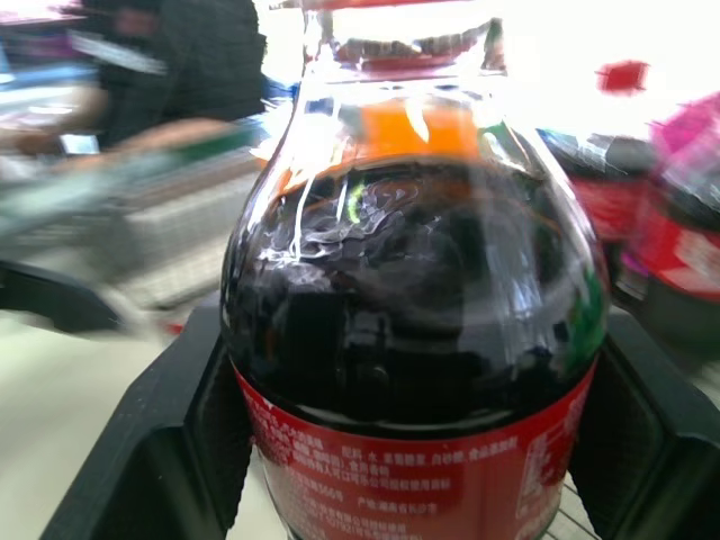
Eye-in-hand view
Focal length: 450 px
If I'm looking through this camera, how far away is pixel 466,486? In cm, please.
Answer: Somewhere near 5.6 cm.
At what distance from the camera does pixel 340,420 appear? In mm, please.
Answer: Approximately 54 mm.
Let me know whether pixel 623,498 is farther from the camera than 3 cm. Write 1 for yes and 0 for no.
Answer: 1
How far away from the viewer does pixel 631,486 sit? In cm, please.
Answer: I'd estimate 6.1 cm.
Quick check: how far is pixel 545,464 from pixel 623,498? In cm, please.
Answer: 1.3 cm or so.
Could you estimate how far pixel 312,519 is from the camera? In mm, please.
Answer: 63 mm.
